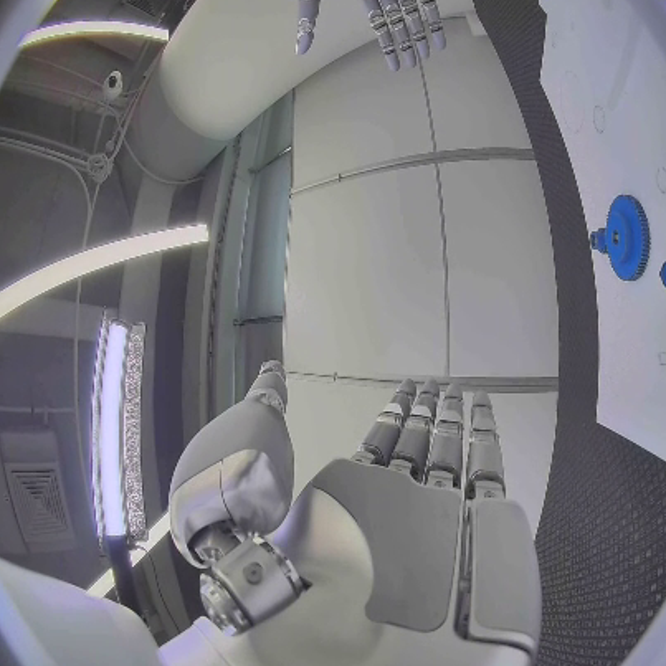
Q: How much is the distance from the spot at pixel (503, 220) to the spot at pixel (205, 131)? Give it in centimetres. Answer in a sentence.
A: distance from the spot at pixel (503, 220) to the spot at pixel (205, 131) is roughly 167.8 centimetres
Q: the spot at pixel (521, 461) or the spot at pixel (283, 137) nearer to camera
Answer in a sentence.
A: Between the spot at pixel (283, 137) and the spot at pixel (521, 461), the nearer to the camera turns out to be the spot at pixel (521, 461).
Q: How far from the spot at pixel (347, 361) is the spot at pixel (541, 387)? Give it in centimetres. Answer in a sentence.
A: The 3D distance between the spot at pixel (541, 387) and the spot at pixel (347, 361) comes to 80.0 centimetres.
